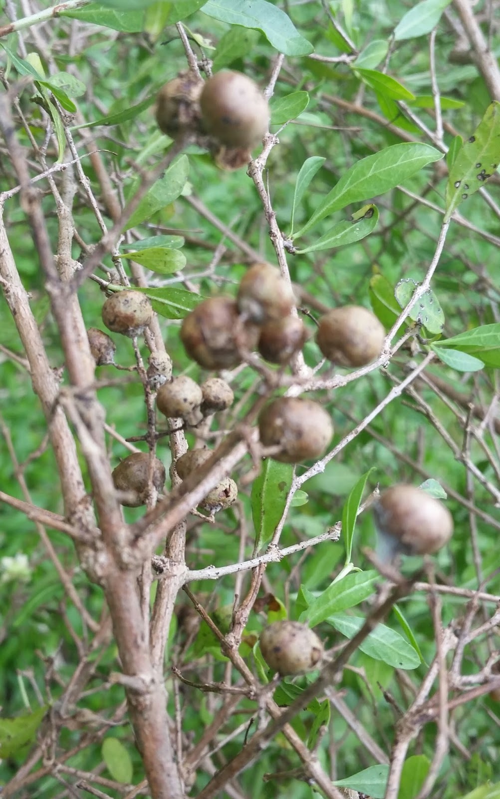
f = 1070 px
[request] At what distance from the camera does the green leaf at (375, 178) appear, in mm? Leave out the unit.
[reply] 136
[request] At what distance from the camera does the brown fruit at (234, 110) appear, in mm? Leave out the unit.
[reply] 95
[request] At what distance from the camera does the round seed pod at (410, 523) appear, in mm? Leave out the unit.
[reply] 95
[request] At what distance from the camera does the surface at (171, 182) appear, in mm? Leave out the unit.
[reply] 131
